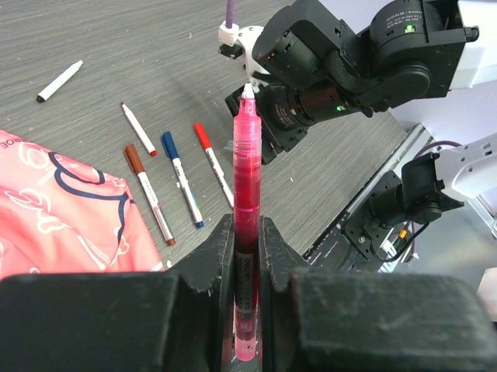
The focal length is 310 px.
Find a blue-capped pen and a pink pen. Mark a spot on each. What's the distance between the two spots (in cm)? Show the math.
Blue-capped pen: pixel (168, 142), depth ≈ 41.6 cm
Pink pen: pixel (247, 137), depth ≈ 9.9 cm
Offset across the image ≈ 11.8 cm
Depth offset = 41.6 - 9.9 = 31.7 cm
Total distance = √(offset across the image² + depth offset²) = √(11.8² + 31.7²) = 33.8 cm
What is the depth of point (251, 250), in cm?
11.4
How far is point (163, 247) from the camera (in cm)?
37.4
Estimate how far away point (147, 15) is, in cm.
49.2
